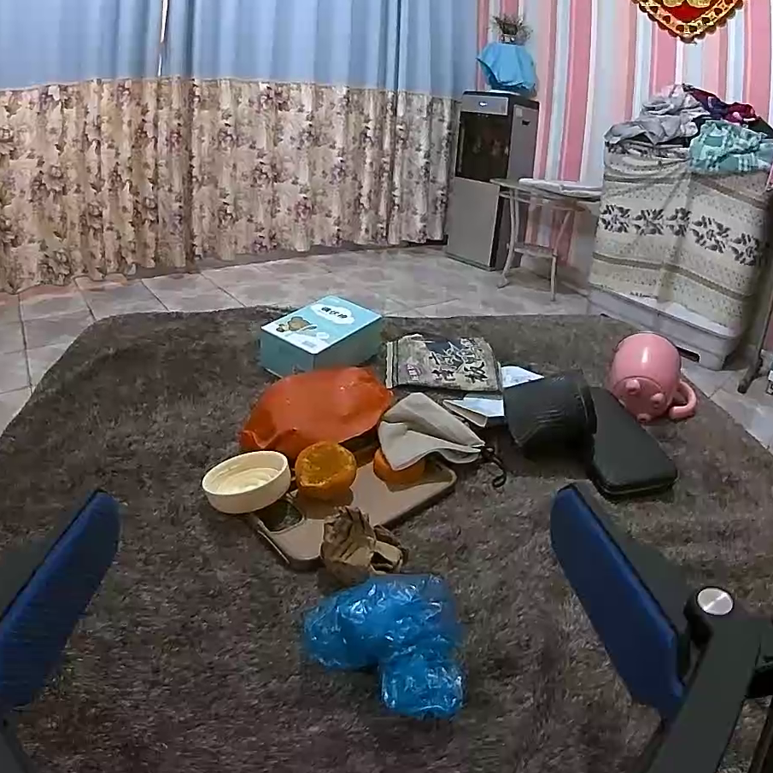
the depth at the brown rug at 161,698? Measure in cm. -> 20.8 cm
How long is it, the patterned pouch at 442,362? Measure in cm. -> 11.7 cm
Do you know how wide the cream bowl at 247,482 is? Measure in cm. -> 6.0 cm
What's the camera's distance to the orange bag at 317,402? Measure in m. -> 0.405 m
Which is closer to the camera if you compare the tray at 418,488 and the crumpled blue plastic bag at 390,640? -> The crumpled blue plastic bag
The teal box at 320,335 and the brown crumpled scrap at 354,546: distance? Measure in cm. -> 25.7 cm
